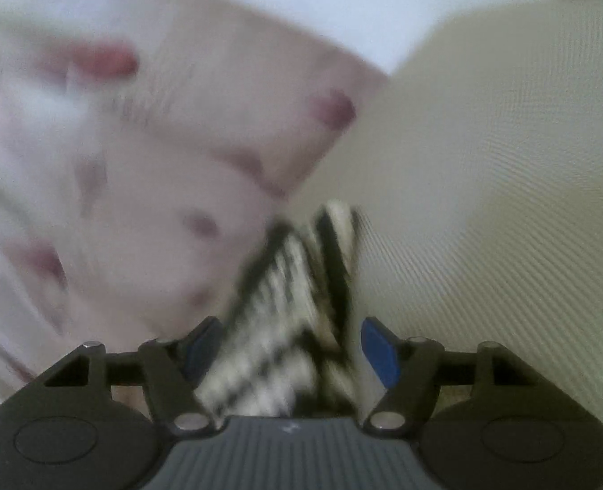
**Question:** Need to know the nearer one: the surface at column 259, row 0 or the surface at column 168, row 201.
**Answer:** surface at column 259, row 0

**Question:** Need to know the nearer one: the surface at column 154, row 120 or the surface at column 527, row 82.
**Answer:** surface at column 527, row 82

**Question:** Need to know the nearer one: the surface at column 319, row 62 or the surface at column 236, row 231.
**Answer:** surface at column 319, row 62

